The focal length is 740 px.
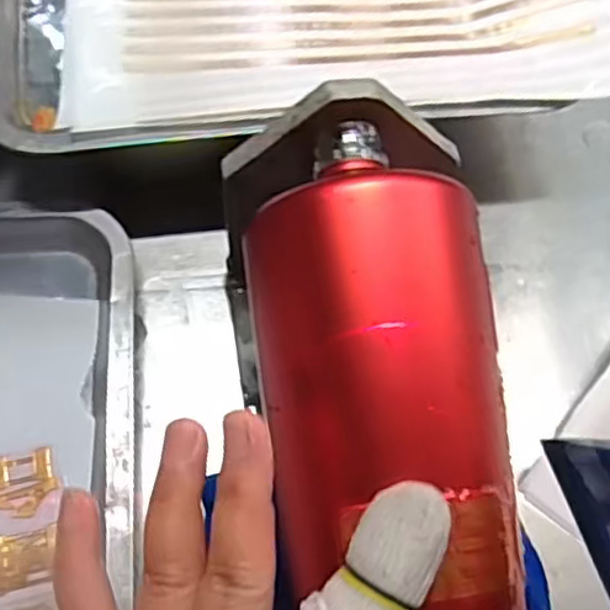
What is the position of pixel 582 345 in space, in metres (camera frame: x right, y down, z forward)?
(0.140, 0.022, 0.375)

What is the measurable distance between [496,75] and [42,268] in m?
0.245

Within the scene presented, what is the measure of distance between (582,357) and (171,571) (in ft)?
0.809

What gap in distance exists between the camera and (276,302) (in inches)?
10.30

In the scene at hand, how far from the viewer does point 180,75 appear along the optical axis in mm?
379

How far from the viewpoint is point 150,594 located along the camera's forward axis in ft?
0.680

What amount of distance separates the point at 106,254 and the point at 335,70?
0.478 feet

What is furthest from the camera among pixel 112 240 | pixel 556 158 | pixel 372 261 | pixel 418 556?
pixel 556 158

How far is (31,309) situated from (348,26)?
0.717ft

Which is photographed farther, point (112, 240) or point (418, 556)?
point (112, 240)

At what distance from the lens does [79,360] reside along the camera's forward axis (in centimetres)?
35.6

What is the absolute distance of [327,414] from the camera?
243 mm

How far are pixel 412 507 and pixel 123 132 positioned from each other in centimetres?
23.5

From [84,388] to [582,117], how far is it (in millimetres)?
331

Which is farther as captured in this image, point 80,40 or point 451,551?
point 80,40

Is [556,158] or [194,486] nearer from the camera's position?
[194,486]

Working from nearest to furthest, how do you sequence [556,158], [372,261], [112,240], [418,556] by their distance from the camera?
[418,556] < [372,261] < [112,240] < [556,158]

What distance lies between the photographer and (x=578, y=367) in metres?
0.368

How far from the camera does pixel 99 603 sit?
212 mm

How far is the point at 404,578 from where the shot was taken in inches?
7.78

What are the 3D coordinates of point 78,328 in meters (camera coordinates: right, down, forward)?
(-0.112, 0.012, 0.363)

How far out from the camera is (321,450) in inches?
9.44

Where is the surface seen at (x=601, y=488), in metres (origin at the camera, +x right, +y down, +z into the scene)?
(0.090, 0.056, 0.222)
